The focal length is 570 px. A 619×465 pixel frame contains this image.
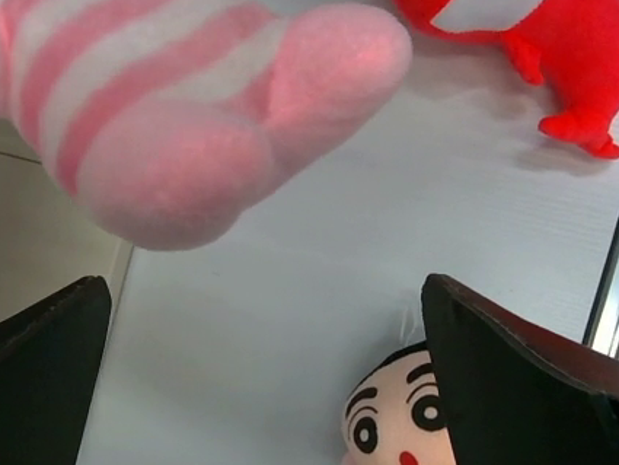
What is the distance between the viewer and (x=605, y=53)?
0.38 metres

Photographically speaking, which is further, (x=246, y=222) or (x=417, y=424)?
(x=246, y=222)

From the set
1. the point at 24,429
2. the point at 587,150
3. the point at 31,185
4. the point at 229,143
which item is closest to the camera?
the point at 24,429

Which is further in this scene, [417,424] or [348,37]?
[417,424]

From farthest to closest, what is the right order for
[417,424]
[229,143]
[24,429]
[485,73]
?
[485,73]
[417,424]
[229,143]
[24,429]

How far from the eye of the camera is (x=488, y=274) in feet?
1.40

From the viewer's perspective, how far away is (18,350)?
0.09 meters

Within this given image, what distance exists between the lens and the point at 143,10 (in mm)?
134

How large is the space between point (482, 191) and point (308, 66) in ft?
1.04

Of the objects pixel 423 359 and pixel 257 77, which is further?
pixel 423 359

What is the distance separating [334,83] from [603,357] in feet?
0.27

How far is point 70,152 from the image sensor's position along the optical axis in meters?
0.13

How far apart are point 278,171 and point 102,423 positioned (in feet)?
1.37

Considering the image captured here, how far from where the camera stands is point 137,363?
1.577 feet

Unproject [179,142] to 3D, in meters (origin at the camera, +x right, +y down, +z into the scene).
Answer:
(-0.027, -0.019, 0.118)

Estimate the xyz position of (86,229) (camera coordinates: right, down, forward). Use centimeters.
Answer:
(-19.2, -0.2, 47.5)

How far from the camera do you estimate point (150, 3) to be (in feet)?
0.44

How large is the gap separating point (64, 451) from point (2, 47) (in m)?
0.10

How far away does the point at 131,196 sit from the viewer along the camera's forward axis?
119 mm

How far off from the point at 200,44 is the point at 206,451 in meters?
0.40

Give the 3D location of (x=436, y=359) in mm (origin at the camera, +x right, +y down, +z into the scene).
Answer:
(31, 31, 143)

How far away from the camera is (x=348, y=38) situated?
13.9 cm

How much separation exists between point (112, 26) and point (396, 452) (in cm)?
29.5
